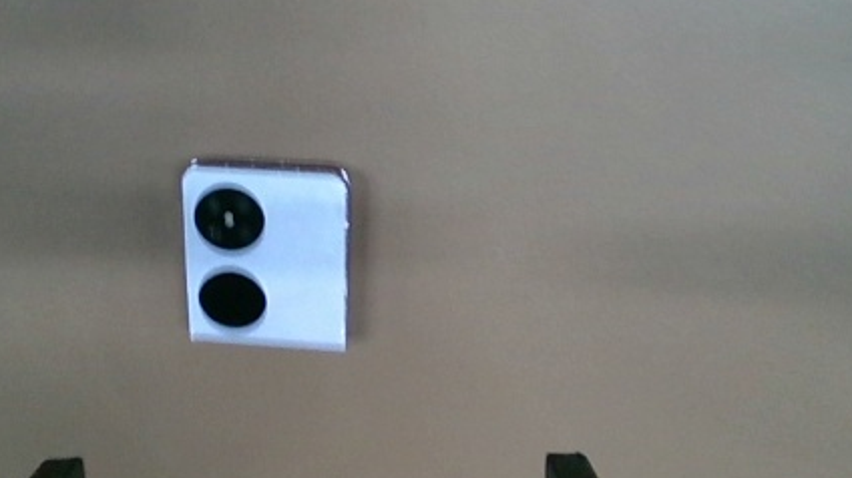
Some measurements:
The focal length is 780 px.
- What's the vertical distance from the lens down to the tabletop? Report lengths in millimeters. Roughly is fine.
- Around 329 mm
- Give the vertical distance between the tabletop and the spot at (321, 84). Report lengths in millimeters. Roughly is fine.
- Around 0 mm
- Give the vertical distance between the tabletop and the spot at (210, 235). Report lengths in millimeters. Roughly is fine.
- Around 18 mm
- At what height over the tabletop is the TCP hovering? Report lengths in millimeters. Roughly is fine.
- Around 193 mm
